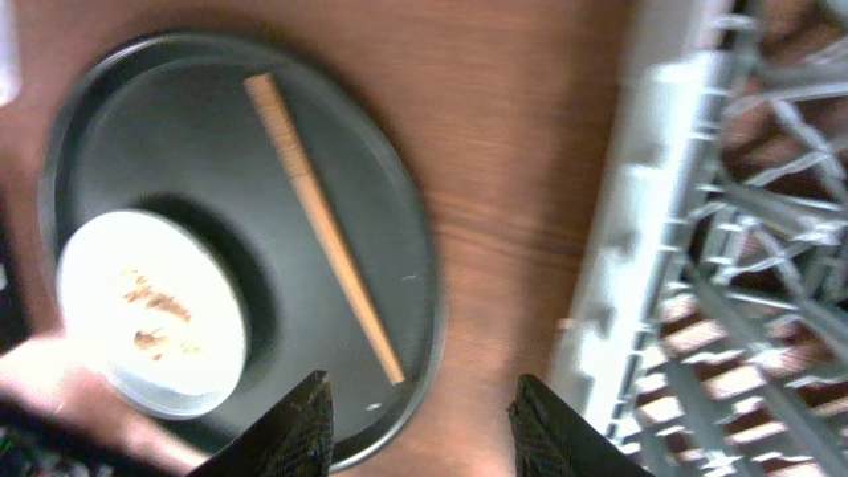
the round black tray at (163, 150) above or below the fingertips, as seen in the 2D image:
above
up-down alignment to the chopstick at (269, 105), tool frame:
3.1 cm up
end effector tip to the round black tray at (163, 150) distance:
33.0 cm
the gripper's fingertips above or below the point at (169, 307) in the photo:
below
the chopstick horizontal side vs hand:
left
